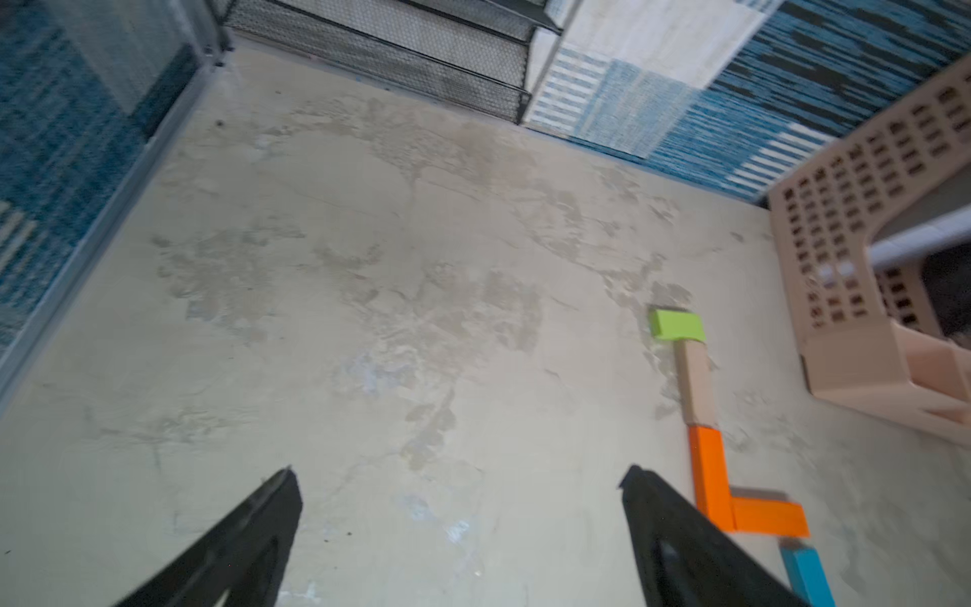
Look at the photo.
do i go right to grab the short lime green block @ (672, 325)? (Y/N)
Y

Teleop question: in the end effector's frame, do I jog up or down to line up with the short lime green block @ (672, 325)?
Go down.

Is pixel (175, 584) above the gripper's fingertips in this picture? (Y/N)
N.

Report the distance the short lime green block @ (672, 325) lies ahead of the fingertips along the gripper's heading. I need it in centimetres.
Looks like 27.4 cm.

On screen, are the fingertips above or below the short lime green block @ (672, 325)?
In the 2D image, the fingertips are below the short lime green block @ (672, 325).

